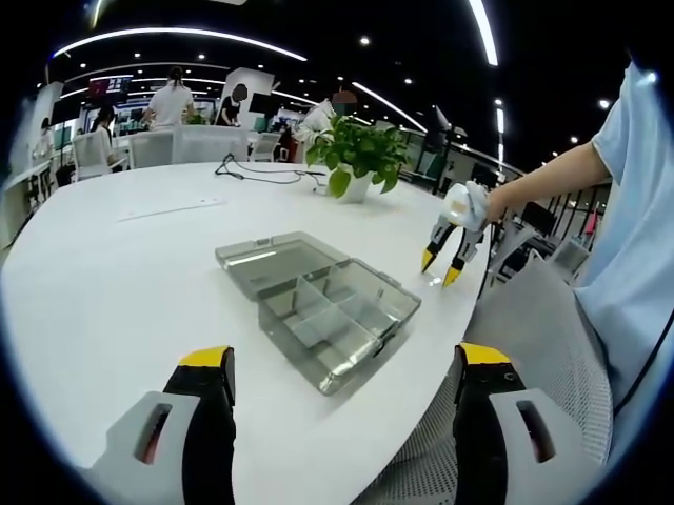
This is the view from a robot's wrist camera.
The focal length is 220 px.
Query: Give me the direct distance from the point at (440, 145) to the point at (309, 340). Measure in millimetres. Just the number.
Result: 2260
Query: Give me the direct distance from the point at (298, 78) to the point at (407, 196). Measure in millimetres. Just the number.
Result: 5140
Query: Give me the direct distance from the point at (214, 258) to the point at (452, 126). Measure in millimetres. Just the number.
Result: 2370
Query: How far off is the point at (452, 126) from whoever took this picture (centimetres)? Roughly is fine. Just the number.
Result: 180
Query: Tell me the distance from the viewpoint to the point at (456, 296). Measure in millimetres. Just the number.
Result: 385
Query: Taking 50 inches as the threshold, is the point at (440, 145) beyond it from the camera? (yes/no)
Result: yes
